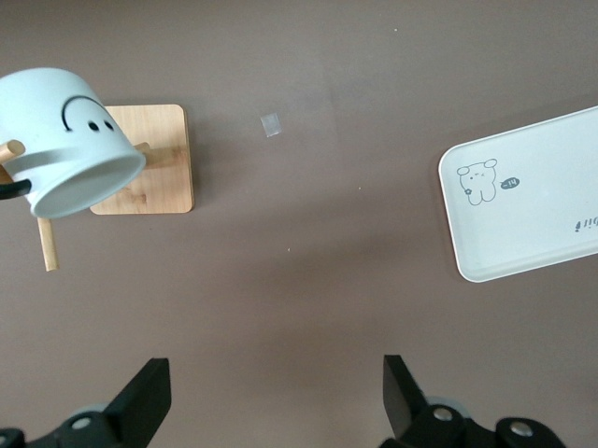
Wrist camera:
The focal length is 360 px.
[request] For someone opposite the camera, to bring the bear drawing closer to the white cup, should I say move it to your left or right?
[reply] right
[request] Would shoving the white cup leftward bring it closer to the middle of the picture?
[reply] no
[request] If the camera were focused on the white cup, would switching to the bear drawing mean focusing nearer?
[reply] no
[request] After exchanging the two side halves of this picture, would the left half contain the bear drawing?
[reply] yes
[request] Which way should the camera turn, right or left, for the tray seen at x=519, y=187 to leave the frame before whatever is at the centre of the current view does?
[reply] left
